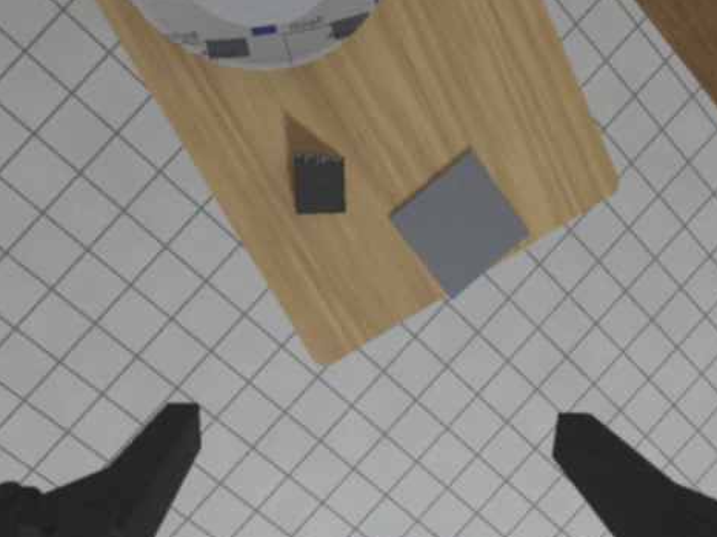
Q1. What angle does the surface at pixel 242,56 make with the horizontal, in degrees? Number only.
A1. 26

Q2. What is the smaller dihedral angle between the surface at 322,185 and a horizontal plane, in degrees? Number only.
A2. 39

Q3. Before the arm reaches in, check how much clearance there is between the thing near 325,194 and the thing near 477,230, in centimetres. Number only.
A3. 3.7

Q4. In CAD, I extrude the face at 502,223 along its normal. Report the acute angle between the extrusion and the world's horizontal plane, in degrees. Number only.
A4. 90

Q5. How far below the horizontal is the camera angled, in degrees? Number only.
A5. 77

